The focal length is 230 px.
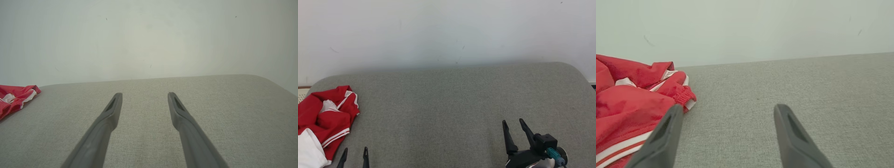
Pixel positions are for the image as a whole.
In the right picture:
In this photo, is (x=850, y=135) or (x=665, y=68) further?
(x=665, y=68)

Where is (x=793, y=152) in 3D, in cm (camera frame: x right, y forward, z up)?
(1.6, 8.0, -2.3)

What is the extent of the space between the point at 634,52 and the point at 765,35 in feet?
1.166

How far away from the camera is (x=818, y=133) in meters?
0.252

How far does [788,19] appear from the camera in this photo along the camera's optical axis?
23.15 inches

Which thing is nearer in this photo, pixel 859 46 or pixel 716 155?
pixel 716 155

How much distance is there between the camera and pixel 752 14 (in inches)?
22.69

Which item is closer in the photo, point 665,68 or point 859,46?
point 665,68

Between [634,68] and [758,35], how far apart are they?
1.158 ft

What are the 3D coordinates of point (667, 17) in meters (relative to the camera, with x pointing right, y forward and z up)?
(-0.196, 0.567, 0.169)

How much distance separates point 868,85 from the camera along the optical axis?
33.3cm

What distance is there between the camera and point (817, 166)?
7.3 centimetres

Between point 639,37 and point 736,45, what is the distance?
25.7cm

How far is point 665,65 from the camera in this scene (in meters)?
0.365

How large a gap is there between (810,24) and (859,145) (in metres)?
0.421

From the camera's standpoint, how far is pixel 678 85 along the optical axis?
0.300m

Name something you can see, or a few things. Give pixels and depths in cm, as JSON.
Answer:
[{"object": "garment", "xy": [621, 109], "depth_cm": 22.3}]

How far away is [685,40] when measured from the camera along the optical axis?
594 millimetres
